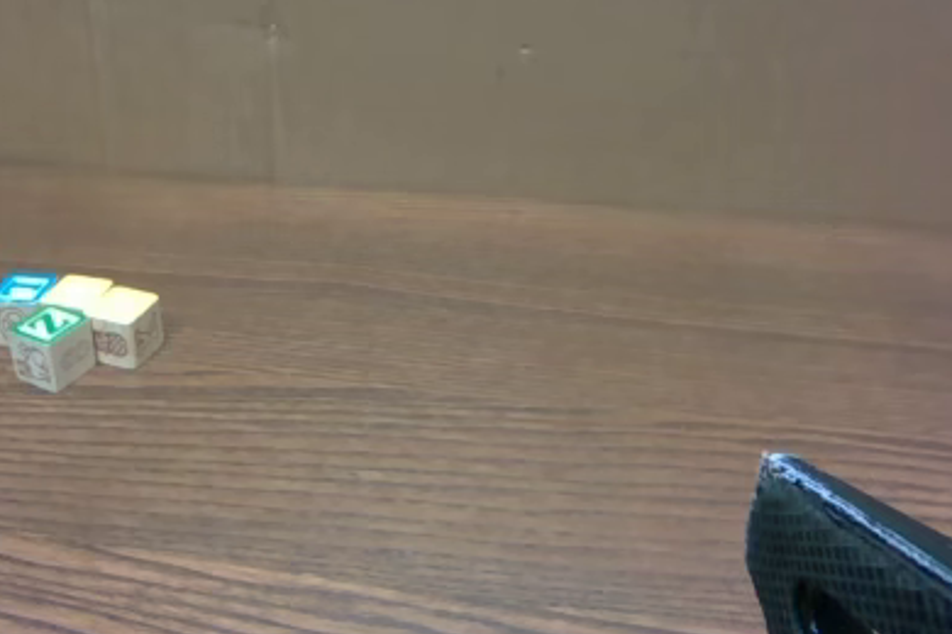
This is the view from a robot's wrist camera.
(1) Let's figure out how wide the small wooden block at pixel (52, 352) is. [centimetres] Roughly is fine. Format: JSON
Solution: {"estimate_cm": 4}
(2) For this image, determine the depth of the small wooden block at pixel (52, 352). [centimetres] Roughly is fine. Format: JSON
Solution: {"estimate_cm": 40}
